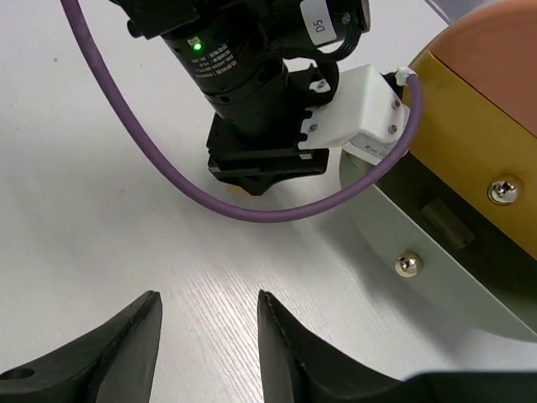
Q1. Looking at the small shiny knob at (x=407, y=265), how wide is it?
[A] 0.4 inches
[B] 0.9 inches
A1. B

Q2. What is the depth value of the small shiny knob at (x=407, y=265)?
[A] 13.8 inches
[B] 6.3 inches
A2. A

